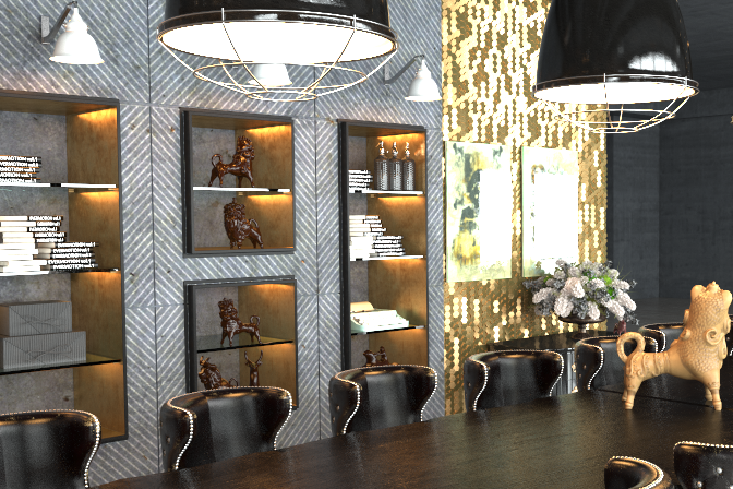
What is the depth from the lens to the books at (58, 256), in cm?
520.7
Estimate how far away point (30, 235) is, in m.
5.014
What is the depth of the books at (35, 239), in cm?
503.6
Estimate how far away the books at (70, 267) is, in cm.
519.5
